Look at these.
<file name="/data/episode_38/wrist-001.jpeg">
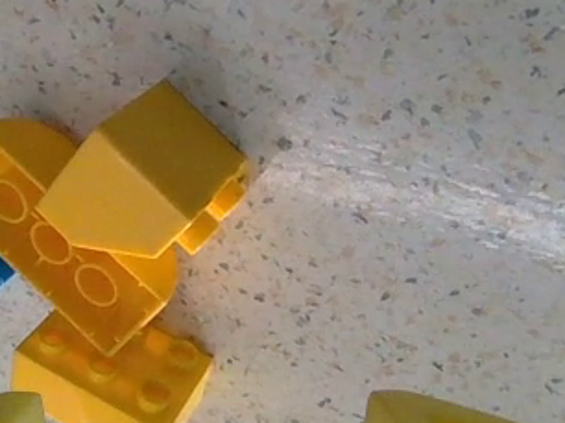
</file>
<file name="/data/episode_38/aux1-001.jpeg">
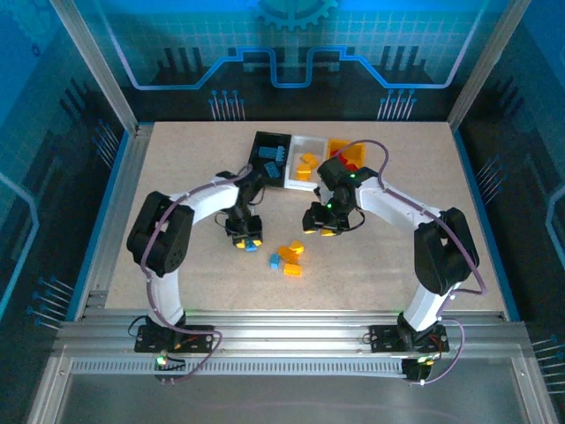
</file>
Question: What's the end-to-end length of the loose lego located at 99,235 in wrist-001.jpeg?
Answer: 42 mm.

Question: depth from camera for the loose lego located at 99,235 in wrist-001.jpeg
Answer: 164 mm.

